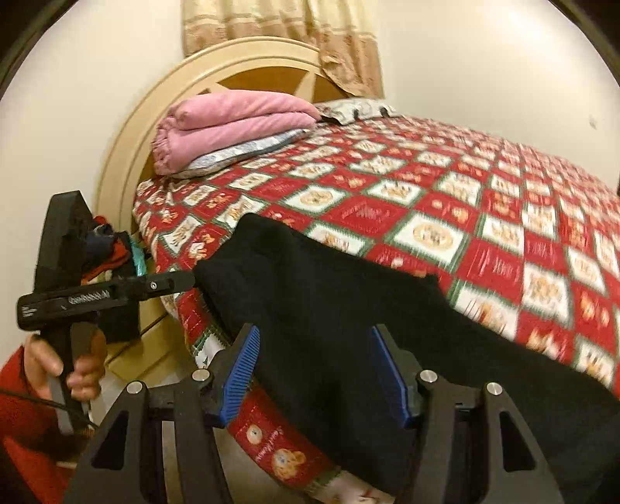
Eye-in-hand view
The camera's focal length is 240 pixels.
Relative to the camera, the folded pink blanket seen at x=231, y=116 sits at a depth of 57.0 centimeters.
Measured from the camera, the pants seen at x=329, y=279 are 22.7 centimeters away.
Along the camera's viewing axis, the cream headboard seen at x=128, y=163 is 65.8 centimeters out.
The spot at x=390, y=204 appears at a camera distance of 33.4 centimeters.
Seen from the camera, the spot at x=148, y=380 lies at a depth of 68.3 centimeters.
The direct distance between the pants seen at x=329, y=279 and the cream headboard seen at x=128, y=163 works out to 95.2 centimeters.
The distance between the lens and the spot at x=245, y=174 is 52.7 centimeters.
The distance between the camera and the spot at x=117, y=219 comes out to 71.2 centimeters.
